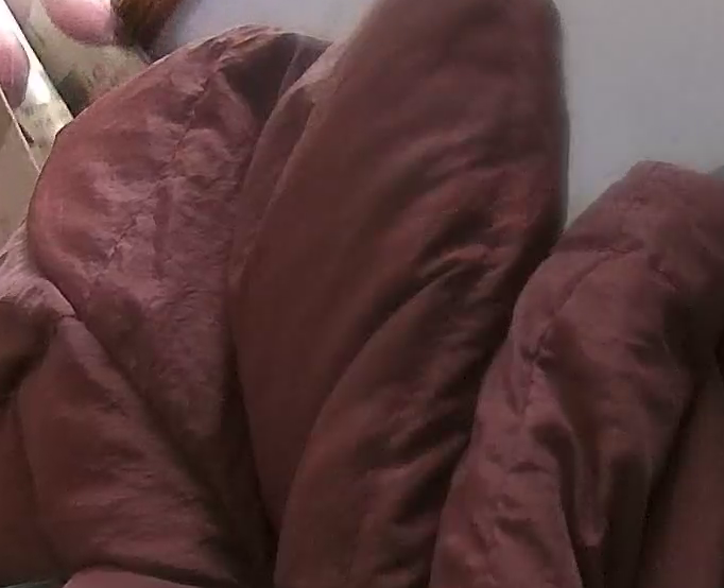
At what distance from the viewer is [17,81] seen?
629mm

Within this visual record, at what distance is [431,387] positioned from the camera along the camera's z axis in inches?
4.16

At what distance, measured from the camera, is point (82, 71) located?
67.3cm

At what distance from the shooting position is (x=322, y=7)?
1.757 ft

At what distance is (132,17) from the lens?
682 millimetres

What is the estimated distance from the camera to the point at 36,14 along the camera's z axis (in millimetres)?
664

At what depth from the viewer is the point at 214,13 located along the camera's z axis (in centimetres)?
61.3

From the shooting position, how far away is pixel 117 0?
2.237 ft
